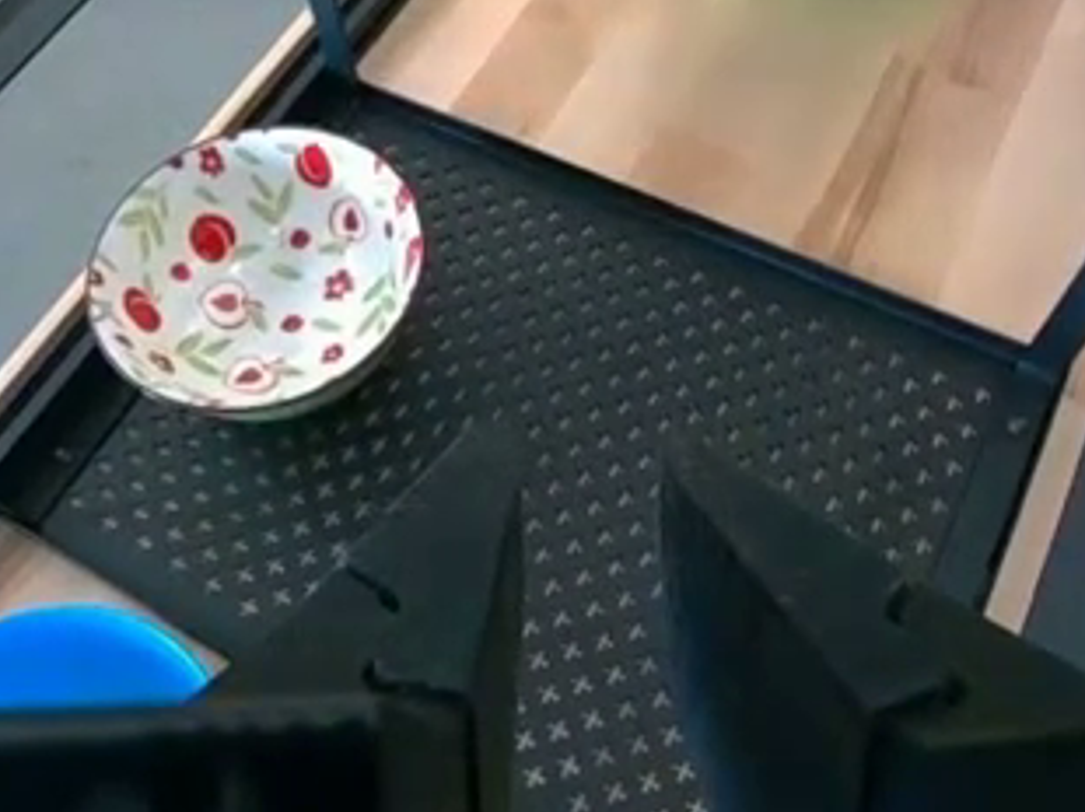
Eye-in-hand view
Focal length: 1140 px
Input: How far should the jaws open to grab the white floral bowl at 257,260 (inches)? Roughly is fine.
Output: 4 in
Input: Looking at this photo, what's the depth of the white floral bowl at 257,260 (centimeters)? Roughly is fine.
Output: 45 cm
